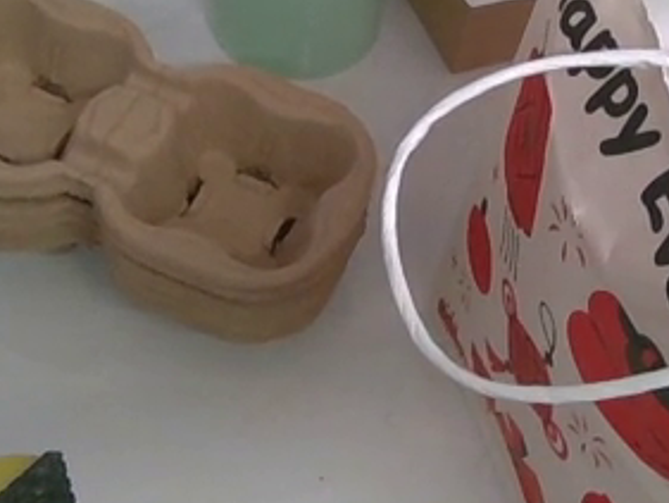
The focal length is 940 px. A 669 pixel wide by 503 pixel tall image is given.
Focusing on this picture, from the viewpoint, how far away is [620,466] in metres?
0.29

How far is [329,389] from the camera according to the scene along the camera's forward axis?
0.45m

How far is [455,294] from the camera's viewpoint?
0.41 m

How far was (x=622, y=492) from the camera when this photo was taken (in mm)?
300

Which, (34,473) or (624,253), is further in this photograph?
(624,253)

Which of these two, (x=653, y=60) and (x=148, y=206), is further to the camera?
(x=148, y=206)

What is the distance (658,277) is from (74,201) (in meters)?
0.26

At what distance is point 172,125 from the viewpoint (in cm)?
41.4

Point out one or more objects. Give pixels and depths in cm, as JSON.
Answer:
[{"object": "bag", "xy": [663, 415], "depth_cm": 25.5}]

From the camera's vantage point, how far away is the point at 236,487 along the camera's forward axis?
0.43m

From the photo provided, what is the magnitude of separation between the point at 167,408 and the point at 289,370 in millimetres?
57

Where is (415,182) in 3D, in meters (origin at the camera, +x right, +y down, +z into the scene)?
(0.045, -0.038, 0.513)

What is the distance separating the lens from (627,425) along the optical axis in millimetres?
278

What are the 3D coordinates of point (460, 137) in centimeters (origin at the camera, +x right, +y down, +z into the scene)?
(7.3, -6.6, 53.4)

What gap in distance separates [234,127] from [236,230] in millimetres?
47

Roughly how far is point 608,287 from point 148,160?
0.724 feet

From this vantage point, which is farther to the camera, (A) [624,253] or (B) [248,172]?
(B) [248,172]

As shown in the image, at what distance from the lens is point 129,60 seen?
43.4cm
